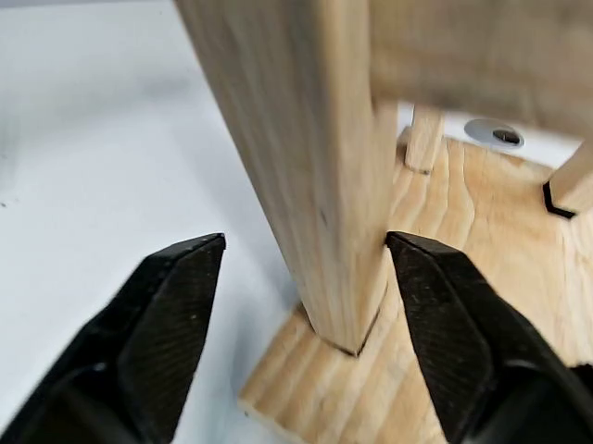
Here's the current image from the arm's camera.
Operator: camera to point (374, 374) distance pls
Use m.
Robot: Estimated at 0.121 m.
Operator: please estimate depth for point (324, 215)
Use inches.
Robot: Point (324, 215) sits about 2.5 in away.
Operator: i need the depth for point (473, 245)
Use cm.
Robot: It's about 17.0 cm away.
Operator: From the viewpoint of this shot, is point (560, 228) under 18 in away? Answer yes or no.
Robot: yes
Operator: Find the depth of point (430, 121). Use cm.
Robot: 19.8 cm from the camera.
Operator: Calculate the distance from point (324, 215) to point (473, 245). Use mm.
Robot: Estimated: 144 mm.
